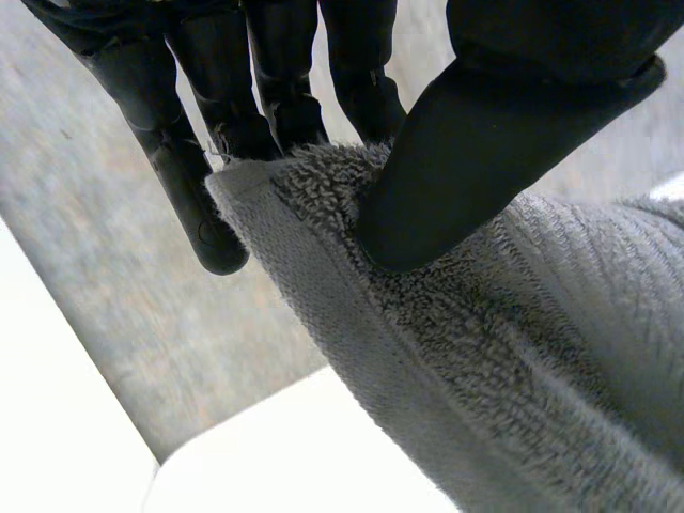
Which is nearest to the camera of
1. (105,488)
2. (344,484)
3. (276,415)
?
(344,484)

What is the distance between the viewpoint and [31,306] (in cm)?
51.6

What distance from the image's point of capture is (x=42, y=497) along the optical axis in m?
0.394

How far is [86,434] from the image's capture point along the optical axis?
49.7 centimetres

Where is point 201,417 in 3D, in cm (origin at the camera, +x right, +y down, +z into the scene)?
(-21.7, 24.2, 64.1)

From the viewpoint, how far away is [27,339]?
0.478 meters

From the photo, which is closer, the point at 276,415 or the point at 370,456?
the point at 370,456

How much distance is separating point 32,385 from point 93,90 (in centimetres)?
38.0

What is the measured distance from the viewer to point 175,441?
25.11 inches

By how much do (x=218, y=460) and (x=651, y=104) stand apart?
2.944ft

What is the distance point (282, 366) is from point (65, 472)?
300mm

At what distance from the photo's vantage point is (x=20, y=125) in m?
0.548

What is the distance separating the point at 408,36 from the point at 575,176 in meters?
0.366

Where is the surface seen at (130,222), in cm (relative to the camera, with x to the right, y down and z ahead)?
(-29.9, -5.3, 58.9)

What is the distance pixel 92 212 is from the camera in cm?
57.8

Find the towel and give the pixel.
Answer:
(513, 353)

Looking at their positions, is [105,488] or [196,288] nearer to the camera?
[105,488]

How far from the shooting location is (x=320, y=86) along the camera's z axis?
2.015 feet
